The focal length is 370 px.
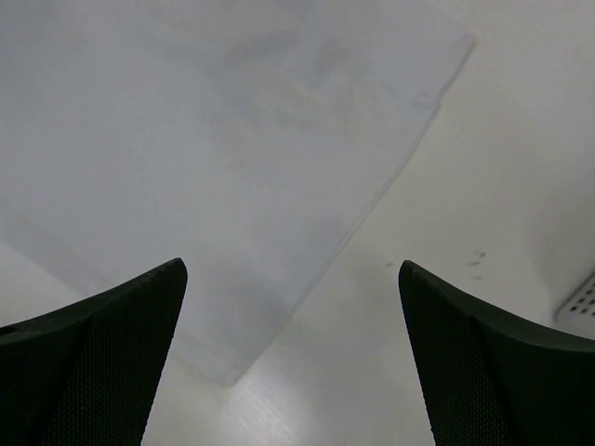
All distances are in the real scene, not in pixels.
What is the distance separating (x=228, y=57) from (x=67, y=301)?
0.24 metres

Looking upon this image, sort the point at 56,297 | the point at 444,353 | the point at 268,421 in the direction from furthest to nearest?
the point at 268,421, the point at 56,297, the point at 444,353

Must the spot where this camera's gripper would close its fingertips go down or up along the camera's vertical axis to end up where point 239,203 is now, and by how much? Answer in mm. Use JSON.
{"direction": "up", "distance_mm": 34}

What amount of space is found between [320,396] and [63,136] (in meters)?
0.31

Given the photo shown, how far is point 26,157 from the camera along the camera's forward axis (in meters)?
0.28

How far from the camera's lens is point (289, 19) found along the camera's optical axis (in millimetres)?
298

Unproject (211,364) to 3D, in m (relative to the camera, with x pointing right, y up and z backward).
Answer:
(-0.081, -0.124, -0.313)

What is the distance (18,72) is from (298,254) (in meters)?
0.26

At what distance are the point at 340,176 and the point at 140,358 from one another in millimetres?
234

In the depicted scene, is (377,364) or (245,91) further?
(377,364)

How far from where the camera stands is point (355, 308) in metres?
0.33

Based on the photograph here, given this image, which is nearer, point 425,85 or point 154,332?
point 154,332

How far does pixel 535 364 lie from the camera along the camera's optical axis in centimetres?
6.0

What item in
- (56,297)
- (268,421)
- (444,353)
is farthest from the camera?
(268,421)

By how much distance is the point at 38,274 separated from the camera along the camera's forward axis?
28.8cm

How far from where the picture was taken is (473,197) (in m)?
0.33

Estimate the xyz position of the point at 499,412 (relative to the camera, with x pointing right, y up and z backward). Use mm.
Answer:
(38, -38, -71)

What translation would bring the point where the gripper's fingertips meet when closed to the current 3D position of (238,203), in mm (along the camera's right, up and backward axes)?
(-50, 34, -155)

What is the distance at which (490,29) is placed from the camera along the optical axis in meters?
0.32

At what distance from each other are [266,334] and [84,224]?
0.573 ft

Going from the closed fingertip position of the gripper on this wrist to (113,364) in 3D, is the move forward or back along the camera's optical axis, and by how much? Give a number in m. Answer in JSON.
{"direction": "back", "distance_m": 0.056}

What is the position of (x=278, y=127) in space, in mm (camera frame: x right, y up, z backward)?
(-23, 77, -303)

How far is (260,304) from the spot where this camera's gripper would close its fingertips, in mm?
176

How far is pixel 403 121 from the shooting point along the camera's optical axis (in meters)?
0.32

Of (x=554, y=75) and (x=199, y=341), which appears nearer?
(x=199, y=341)

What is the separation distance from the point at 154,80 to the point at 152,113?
0.087 feet

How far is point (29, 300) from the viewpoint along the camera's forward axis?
0.950 ft
